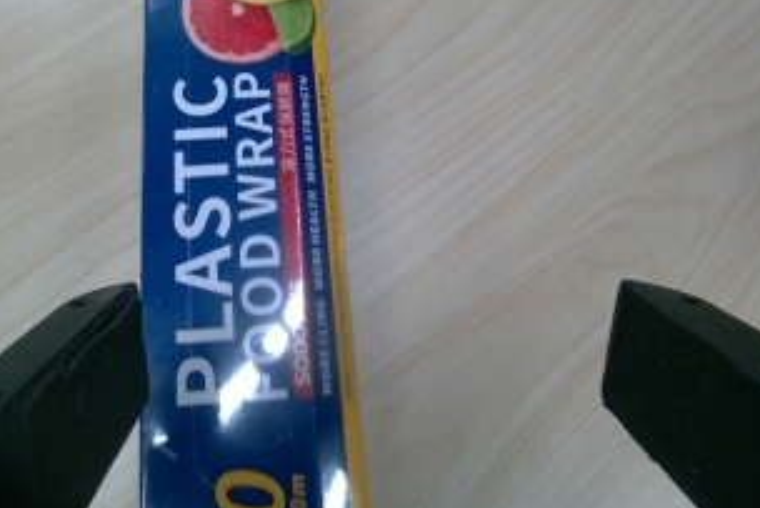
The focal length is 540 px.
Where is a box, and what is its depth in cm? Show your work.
Position in the image: (253, 479)
Endpoints: (143, 274), (343, 271)
Size in the image = sqrt((343 - 143)^2 + (274 - 271)^2) = 200 px
True size: about 4.7 cm
Distance = focal length * true size / size in the image = 540 * 4.7 / 200 = 12.7 cm
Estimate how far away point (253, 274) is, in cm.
12.8
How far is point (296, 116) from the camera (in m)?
0.14
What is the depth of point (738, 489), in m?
0.07
